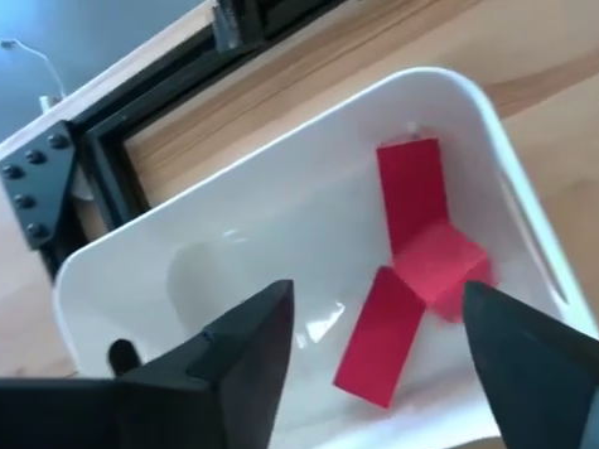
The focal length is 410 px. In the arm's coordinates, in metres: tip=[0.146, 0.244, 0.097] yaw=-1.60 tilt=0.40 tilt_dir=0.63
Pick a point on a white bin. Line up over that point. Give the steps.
White bin: pixel (279, 220)
Going straight down, the gripper lands at: (418, 263)
Gap right in the image ≈ -0.081 m
Gap up in the image ≈ 0.022 m
Image right, in the arm's axes = (cos(yaw), sin(yaw)) = (cos(-1.60), sin(-1.60)) = (-0.029, -1.000)
Image up, in the arm's axes = (-sin(yaw), cos(yaw)) = (1.000, -0.029)
Move = gap right × image right + gap up × image up = -0.081 × (-0.029, -1.000) + 0.022 × (1.000, -0.029) = (0.024, 0.080) m
Target = tip + move = (0.146, 0.244) + (0.024, 0.080) = (0.170, 0.324) m
Length of the move = √(0.024² + 0.080²) = 0.084 m
Lined up before moving (within 0.02 m)? 0.084 ≥ 0.02, so no
